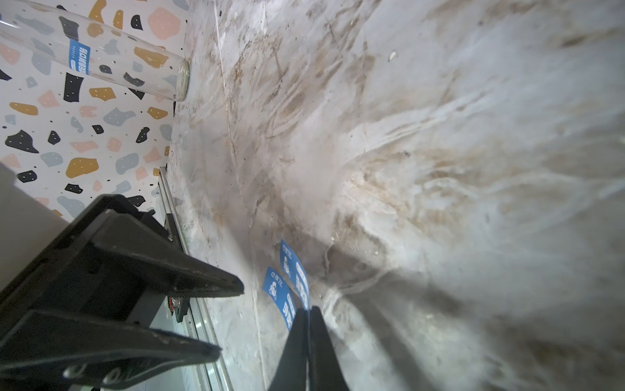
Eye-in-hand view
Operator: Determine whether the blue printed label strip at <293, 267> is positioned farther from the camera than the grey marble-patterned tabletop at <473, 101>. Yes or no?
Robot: yes
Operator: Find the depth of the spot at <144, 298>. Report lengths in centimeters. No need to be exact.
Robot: I'd estimate 14 cm.
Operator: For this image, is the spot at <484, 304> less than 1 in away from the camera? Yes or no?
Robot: no
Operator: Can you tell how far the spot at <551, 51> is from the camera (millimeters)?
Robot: That's 62 mm.
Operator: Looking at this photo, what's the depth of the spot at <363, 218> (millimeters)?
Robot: It's roughly 105 mm from the lens.
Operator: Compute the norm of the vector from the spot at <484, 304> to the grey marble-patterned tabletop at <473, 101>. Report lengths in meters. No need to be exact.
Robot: About 0.06 m apart.
